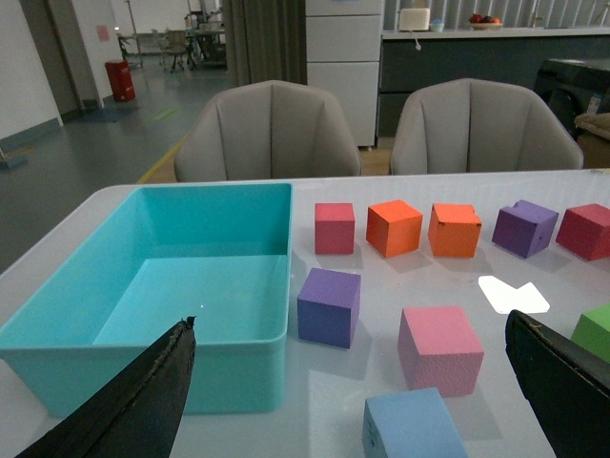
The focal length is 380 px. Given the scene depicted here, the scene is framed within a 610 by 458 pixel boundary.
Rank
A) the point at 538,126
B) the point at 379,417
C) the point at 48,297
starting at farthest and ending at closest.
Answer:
1. the point at 538,126
2. the point at 48,297
3. the point at 379,417

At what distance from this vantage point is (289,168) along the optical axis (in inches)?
40.01

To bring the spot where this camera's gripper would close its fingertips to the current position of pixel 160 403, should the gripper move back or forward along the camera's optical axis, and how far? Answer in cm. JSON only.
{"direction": "back", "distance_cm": 2.1}

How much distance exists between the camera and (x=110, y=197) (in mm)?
791

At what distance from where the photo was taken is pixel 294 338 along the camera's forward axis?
0.43 m

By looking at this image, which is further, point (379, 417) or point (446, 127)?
point (446, 127)

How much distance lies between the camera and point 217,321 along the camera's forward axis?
464mm

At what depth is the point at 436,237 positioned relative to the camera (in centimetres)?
55.4

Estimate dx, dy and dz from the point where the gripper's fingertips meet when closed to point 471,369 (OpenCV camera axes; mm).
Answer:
(141, 100, 238)

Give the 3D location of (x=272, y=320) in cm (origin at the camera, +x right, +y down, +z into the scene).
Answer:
(-4.0, 10.4, 46.2)

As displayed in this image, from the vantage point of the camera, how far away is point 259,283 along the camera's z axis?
0.53 meters

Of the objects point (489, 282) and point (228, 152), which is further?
point (228, 152)

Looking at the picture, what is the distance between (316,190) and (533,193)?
0.43 m

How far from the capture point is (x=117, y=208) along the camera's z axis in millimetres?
513

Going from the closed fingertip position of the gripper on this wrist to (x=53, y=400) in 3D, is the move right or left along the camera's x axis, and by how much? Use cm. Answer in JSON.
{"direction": "left", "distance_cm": 23.0}

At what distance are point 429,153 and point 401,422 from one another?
0.83 meters

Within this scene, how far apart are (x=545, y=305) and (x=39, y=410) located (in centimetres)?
57.3

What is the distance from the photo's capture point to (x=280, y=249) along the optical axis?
1.940 feet

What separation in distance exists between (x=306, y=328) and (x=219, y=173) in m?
0.70

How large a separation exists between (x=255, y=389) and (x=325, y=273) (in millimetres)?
153

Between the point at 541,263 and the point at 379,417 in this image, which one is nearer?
the point at 379,417

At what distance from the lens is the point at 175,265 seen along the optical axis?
0.57 metres

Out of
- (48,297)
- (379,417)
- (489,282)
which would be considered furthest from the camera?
(489,282)

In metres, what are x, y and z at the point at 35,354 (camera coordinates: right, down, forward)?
(-0.212, 0.094, 0.297)

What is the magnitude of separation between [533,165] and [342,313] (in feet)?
2.61

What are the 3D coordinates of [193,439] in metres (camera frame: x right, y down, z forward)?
(-0.098, 0.182, 0.335)

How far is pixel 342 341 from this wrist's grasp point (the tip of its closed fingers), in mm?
325
